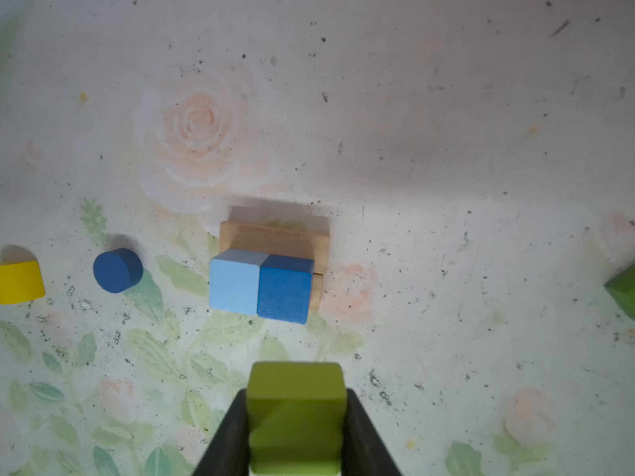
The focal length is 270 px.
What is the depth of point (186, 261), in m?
0.206
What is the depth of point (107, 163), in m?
0.198
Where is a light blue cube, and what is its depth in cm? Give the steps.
Position in the image: (235, 265)
Edge pixels: (209, 276), (259, 284)
Apparent size = sqrt((259 - 209)^2 + (284 - 276)^2) = 51 px
Real size ≈ 3.0 cm
Distance = focal length * real size / apparent size = 270 * 3.0 / 51 = 15.9 cm
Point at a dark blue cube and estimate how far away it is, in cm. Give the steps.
Position in the image: (285, 273)
Edge pixels: (259, 285), (310, 292)
Apparent size = sqrt((310 - 259)^2 + (292 - 285)^2) = 51 px
Real size ≈ 3.0 cm
Distance = focal length * real size / apparent size = 270 * 3.0 / 51 = 15.9 cm
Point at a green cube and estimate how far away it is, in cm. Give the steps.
Position in the image: (296, 392)
Edge pixels: (248, 418), (344, 418)
Apparent size = 344 - 248 = 96 px
Real size ≈ 2.9 cm
Distance = focal length * real size / apparent size = 270 * 2.9 / 96 = 8.2 cm
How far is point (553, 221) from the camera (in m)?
0.169
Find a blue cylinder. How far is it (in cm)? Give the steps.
Position in the image: (119, 270)
Edge pixels: (111, 251), (124, 290)
Apparent size = sqrt((124 - 111)^2 + (290 - 251)^2) = 41 px
Real size ≈ 2.9 cm
Distance = focal length * real size / apparent size = 270 * 2.9 / 41 = 19.1 cm
